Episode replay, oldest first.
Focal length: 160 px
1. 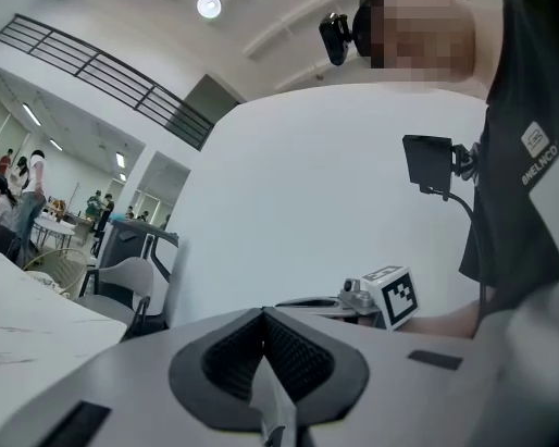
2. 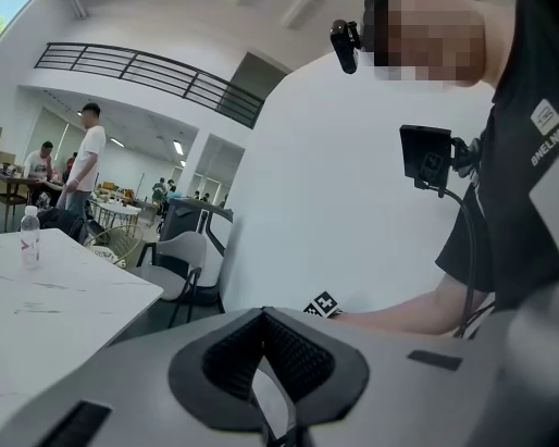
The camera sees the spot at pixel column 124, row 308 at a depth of 1.0 ft.
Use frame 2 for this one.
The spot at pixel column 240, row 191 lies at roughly 7.4 ft from the camera.
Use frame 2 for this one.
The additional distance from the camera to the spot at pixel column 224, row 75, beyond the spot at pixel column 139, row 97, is 2.8 ft.
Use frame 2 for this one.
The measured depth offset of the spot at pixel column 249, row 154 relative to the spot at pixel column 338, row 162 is 5.6 ft.
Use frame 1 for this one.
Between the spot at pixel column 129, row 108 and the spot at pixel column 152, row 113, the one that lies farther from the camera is the spot at pixel column 152, row 113.
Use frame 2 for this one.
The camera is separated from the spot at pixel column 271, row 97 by 8.7 ft.
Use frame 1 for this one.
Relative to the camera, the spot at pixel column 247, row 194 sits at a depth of 4.3 ft.
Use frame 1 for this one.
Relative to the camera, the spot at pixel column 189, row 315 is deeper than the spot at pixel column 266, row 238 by 0.6 ft.
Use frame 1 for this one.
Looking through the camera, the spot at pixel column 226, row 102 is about 11.5 ft away.
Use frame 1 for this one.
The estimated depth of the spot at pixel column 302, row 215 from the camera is 3.0 ft.
